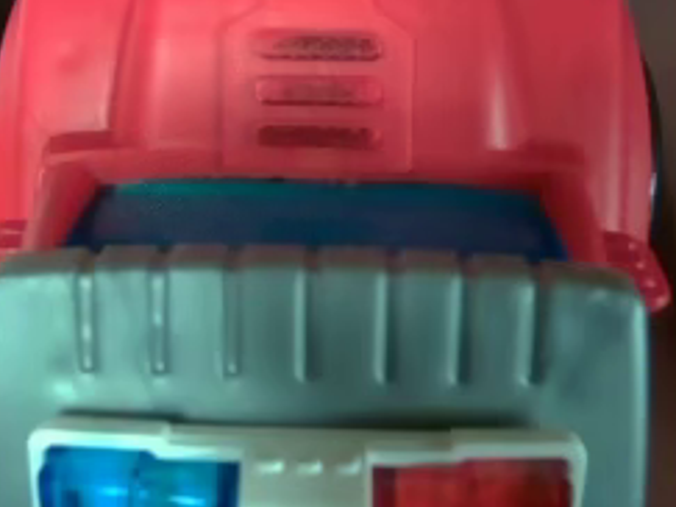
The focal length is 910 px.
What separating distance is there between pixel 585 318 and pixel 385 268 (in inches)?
0.51

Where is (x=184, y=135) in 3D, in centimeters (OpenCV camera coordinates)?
(-1.1, -0.8, 6.5)

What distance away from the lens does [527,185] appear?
6.8cm

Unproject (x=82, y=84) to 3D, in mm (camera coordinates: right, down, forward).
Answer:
(-19, -12, 66)

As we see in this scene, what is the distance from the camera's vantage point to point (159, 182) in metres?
0.066

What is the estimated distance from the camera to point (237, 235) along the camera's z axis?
0.064 m

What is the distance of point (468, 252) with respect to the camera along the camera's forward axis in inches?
2.52

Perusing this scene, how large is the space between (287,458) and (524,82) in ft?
0.106

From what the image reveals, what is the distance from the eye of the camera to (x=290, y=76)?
65 millimetres

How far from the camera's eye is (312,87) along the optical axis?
6.6 cm

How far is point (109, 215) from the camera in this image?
64 mm

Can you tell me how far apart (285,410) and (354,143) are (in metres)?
0.021

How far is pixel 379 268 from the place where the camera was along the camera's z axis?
2.25 inches

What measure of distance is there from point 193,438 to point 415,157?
0.026 meters

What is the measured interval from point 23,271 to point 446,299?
2.7 cm

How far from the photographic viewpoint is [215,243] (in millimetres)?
63

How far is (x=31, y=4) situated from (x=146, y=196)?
0.017 meters

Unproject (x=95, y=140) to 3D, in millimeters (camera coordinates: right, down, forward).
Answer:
(-18, -8, 66)
